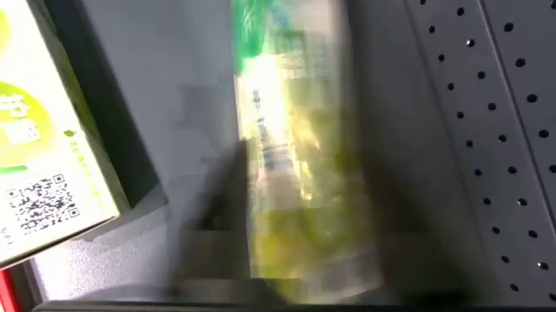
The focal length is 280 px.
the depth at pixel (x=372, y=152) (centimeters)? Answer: Around 21.4 centimeters.
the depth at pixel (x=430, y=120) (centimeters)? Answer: Around 24.6 centimeters.
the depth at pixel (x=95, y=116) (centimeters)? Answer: Around 13.8 centimeters.
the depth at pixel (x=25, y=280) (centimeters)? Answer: Around 12.3 centimeters.
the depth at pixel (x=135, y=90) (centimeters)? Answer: Around 14.6 centimeters.
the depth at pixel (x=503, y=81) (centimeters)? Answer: Around 21.0 centimeters.
